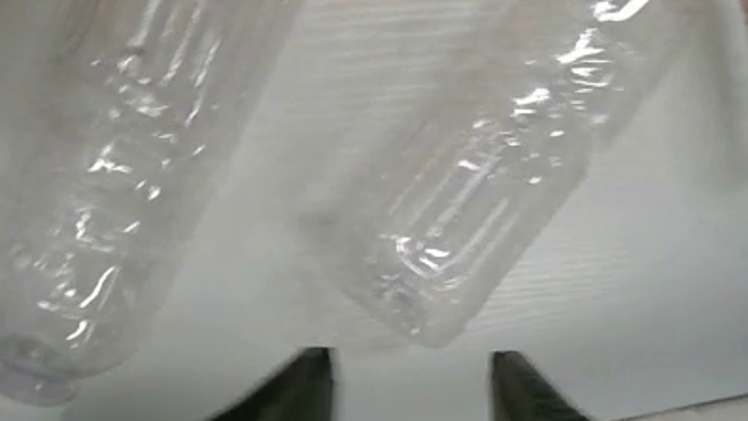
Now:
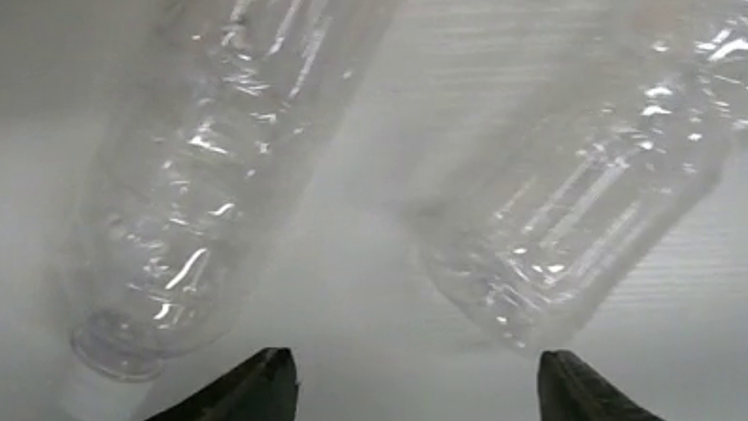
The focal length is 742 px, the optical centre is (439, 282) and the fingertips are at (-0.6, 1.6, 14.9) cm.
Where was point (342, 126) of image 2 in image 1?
[239, 145]
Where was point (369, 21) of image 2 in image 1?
[260, 47]
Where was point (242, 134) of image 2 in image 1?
[145, 153]
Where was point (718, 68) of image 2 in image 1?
[573, 73]
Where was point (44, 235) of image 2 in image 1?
out of view
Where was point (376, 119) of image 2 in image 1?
[272, 136]
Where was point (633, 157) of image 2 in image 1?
[505, 154]
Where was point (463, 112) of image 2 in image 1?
[351, 128]
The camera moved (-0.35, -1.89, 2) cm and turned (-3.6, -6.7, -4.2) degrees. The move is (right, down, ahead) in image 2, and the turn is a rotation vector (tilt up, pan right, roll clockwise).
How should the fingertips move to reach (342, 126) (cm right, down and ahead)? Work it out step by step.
In image 1: (239, 145)
Lens distortion: small
Corrected for the turn = (239, 145) rotated by (3.6, 6.7, 4.2) degrees = (340, 89)
Parallax in y = 89 - 126 = -37 px
Pixels from centre = 89 - 282 = -193 px
Depth = (focal length * move down - pixels from centre * move ahead) / parallax = (742 * (-1.89) - (-193) * 2) / (-37) = (-1402.38 - (-386)) / (-37) = -1016.38 / (-37) = 27.5 cm
Right of the camera = (x - centre x) * depth / focal length = (342 - 439) * 27.5 / 742 = -3.6 cm
Down from the camera = (y - centre y) * depth / focal length = (126 - 282) * 27.5 / 742 = -5.8 cm
From the fingertips = (right, down, depth) - fingertips = (-3.6, -5.8, 27.5) - (-0.6, 1.6, 14.9) = (-3.0, -7.4, 12.6) cm
Would closing now pinch that exact spot? no
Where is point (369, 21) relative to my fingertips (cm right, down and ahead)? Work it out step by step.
In image 1: (260, 47)
Lens distortion: small
Corrected for the turn = (260, 47) rotated by (3.6, 6.7, 4.2) degrees = (366, -10)
Parallax in y = -10 - 21 = -31 px
Pixels from centre = -10 - 282 = -292 px
Depth = (focal length * move down - pixels from centre * move ahead) / parallax = (742 * (-1.89) - (-292) * 2) / (-31) = (-1402.38 - (-584)) / (-31) = -818.38 / (-31) = 26.4 cm
Right of the camera = (x - centre x) * depth / focal length = (369 - 439) * 26.4 / 742 = -2.5 cm
Down from the camera = (y - centre y) * depth / focal length = (21 - 282) * 26.4 / 742 = -9.3 cm
From the fingertips = (right, down, depth) - fingertips = (-2.5, -9.3, 26.4) - (-0.6, 1.6, 14.9) = (-1.9, -10.9, 11.5) cm
Would closing now pinch that exact spot? no
